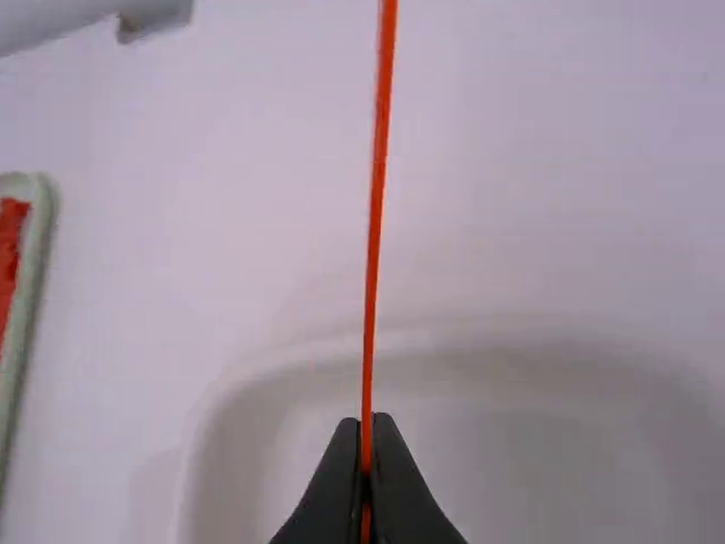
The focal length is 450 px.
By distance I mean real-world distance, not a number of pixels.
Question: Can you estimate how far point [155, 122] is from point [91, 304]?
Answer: They're about 124mm apart.

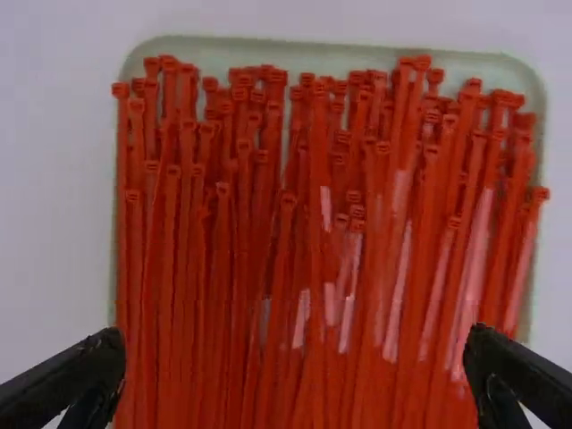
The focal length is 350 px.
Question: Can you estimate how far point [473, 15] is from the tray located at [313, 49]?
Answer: They're about 106mm apart.

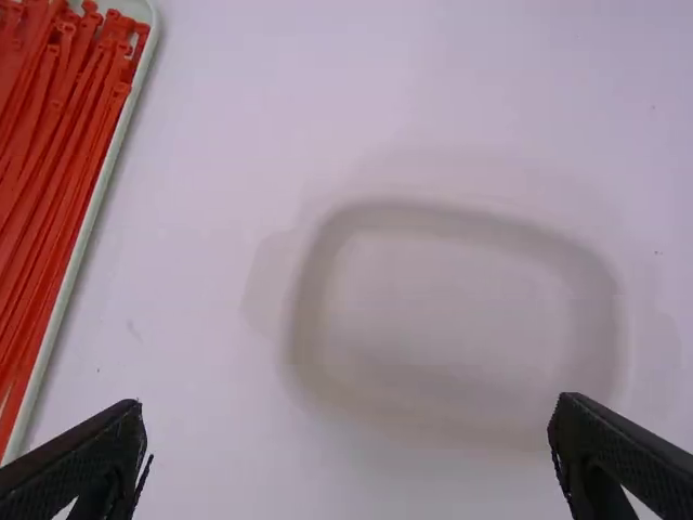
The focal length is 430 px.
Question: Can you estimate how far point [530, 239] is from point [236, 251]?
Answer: They're about 195mm apart.

